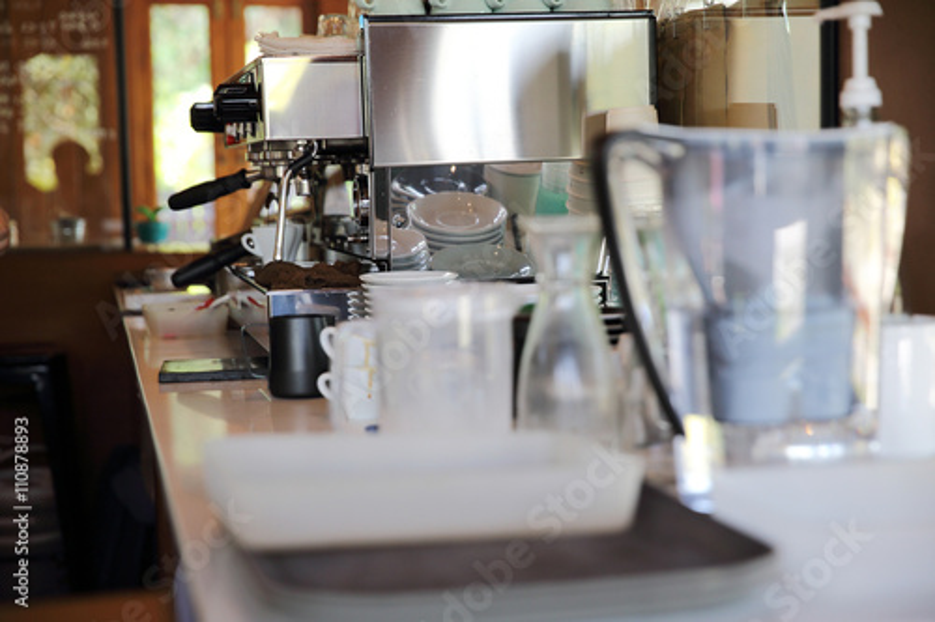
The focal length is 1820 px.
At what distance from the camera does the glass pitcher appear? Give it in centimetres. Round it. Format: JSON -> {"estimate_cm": 136}
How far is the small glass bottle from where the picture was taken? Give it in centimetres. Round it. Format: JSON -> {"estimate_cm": 142}
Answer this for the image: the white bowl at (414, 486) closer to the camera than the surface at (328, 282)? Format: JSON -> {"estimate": true}
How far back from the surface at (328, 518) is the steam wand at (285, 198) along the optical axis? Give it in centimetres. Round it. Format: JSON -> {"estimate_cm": 130}
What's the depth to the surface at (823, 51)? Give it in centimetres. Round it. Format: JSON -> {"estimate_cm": 202}
